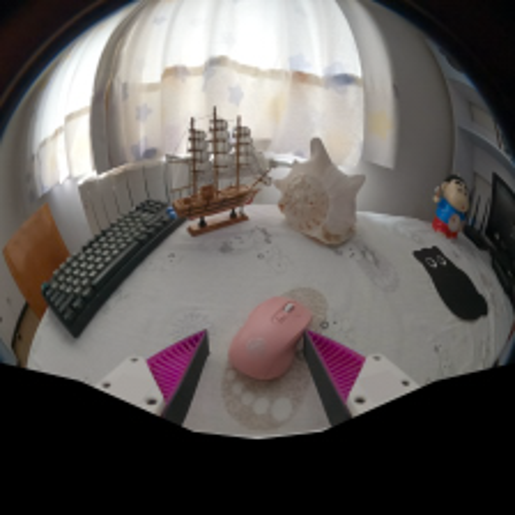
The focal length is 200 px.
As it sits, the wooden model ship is 20.0 cm tall.
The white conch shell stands 15.6 cm high.
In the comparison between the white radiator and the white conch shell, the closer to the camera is the white conch shell.
